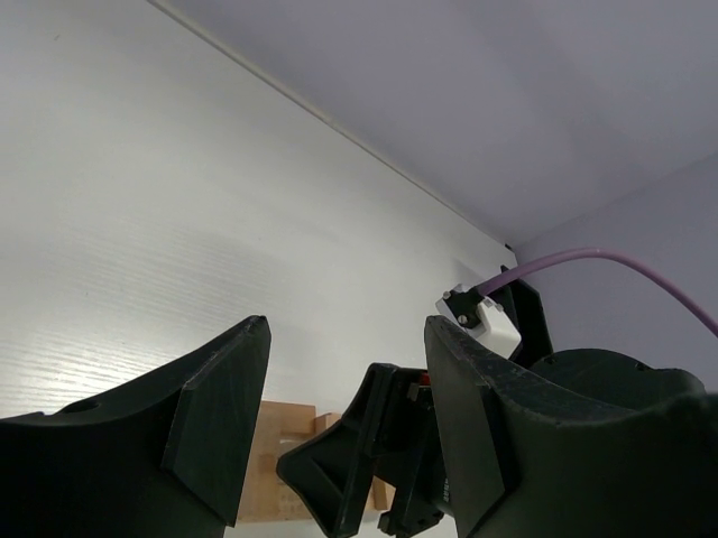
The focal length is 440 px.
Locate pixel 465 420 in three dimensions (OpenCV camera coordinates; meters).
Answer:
(0.022, 0.031, 0.094)

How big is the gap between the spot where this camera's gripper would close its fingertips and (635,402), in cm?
12.1

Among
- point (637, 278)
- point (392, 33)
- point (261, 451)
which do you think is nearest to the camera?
point (261, 451)

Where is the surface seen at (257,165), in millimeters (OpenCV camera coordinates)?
(-117, -123, 489)

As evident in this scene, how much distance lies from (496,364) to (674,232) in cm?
86.6

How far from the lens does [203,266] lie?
38.5 cm

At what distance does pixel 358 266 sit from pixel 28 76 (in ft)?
1.184

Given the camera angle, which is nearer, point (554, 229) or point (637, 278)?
point (637, 278)

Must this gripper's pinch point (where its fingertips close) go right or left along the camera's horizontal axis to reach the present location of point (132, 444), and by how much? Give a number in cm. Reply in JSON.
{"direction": "left", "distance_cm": 2.7}

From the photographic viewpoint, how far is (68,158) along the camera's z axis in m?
0.336

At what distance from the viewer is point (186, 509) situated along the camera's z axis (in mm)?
81

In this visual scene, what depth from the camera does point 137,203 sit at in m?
0.363

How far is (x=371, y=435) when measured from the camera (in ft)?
0.780

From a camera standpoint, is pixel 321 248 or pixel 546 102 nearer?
pixel 321 248

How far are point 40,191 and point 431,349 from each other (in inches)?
12.45

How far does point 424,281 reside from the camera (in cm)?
65.0

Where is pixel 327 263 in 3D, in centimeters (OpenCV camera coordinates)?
(-4.0, -1.3, 50.8)

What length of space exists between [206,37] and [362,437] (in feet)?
1.624

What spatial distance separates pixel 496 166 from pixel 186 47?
0.518 metres

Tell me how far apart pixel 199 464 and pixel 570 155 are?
813mm

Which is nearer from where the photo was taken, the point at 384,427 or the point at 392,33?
the point at 384,427

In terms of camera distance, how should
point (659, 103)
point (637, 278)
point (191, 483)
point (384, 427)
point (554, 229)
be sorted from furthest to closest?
point (554, 229) > point (637, 278) > point (659, 103) > point (384, 427) > point (191, 483)

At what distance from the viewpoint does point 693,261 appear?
2.435ft

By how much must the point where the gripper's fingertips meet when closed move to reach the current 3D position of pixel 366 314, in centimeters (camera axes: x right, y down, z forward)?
(1.1, 3.0, 37.4)

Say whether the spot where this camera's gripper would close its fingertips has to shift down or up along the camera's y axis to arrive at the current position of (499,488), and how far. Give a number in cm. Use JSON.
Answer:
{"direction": "down", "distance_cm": 1.8}

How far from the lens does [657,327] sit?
0.753 m

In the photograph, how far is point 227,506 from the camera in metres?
0.103
